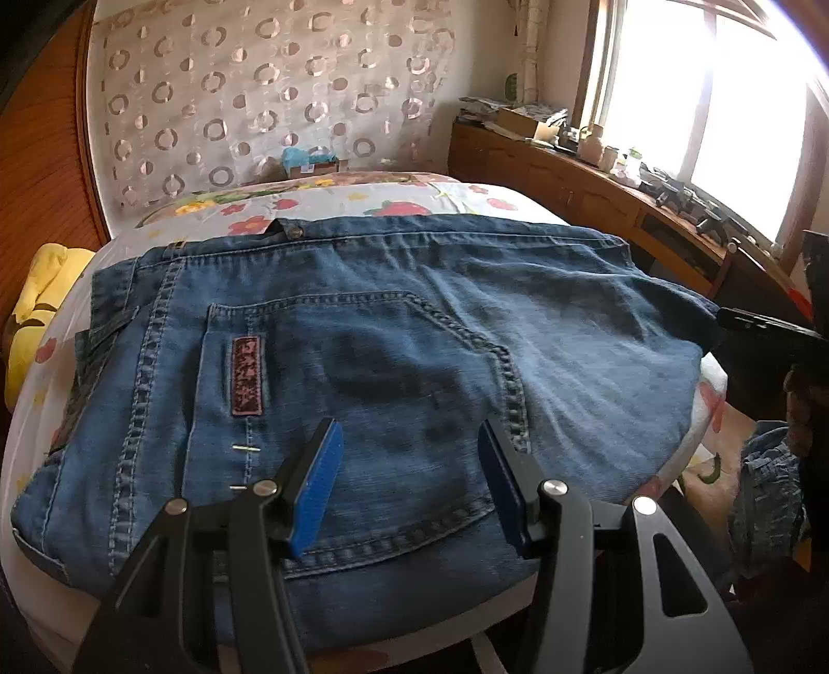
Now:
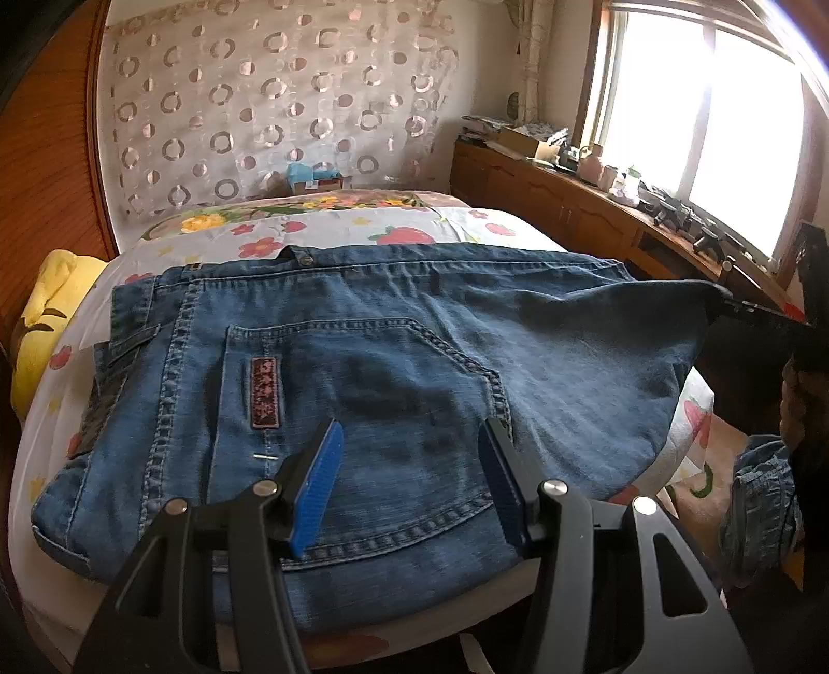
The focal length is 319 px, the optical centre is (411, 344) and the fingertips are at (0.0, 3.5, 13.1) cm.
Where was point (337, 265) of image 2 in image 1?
[328, 237]
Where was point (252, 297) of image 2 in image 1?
[237, 274]
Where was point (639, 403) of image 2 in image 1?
[660, 382]
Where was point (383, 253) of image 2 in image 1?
[379, 224]
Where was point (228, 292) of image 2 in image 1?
[211, 269]
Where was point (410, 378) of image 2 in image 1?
[410, 355]
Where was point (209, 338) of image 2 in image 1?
[189, 318]
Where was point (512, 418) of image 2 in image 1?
[525, 399]
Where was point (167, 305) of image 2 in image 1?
[147, 286]
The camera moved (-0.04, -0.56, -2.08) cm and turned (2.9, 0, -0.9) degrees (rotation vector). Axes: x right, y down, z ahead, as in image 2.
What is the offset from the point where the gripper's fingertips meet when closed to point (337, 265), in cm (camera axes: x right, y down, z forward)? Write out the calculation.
Match in image 1: (328, 237)
Lens distortion: too large to triangulate
Depth: about 24.6 cm
Right of the camera: about -6.0 cm
Down from the camera: about -6.3 cm
Offset = (right, down, depth) - fingertips = (-6.0, -6.3, 24.6) - (0.0, 3.5, 13.1) = (-6.0, -9.8, 11.5) cm
Between the fingers? no
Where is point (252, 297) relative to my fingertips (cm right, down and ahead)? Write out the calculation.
Match in image 1: (237, 274)
Lens distortion: too large to triangulate
Depth: about 21.2 cm
Right of the camera: about -11.7 cm
Down from the camera: about -3.4 cm
Offset = (right, down, depth) - fingertips = (-11.7, -3.4, 21.2) - (0.0, 3.5, 13.1) = (-11.7, -6.9, 8.1) cm
Between the fingers? no
